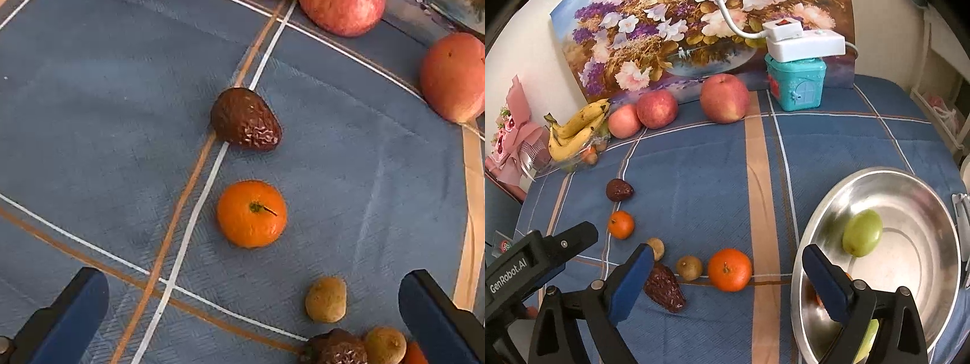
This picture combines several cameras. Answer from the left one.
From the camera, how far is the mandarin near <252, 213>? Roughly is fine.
about 0.17 m
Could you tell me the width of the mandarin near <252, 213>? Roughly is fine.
about 0.04 m
